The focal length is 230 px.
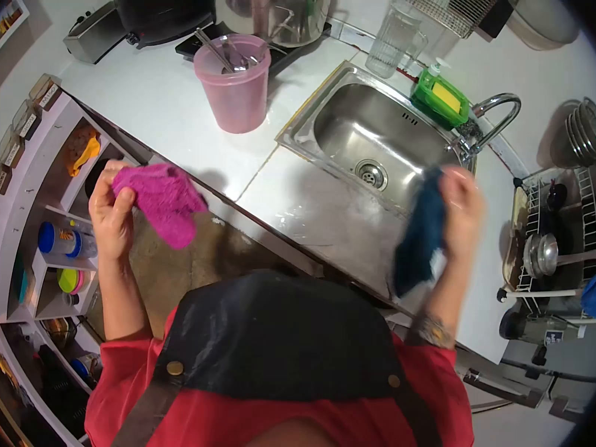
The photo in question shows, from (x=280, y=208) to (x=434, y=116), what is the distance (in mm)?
491

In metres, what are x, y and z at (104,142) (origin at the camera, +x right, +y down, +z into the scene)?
(-0.930, -0.397, 0.767)

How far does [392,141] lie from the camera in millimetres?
649

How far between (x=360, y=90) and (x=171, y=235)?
529 mm

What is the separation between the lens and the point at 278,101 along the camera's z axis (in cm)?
45.0

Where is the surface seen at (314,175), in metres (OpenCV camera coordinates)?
(0.032, -0.089, 0.422)

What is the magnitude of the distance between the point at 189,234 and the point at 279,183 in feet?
0.647

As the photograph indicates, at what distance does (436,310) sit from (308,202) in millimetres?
278

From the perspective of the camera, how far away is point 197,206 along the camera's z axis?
0.265 meters

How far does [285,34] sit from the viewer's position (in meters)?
0.419

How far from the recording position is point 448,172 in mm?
215

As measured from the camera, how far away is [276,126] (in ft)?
1.448

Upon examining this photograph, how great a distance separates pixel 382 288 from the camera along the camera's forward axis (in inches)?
15.89

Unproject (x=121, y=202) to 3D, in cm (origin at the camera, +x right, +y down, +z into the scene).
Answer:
(-17.2, -2.1, 17.7)

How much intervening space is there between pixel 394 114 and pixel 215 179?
1.664 ft

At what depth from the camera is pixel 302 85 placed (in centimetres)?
47.0

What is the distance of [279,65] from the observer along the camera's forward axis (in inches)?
17.08
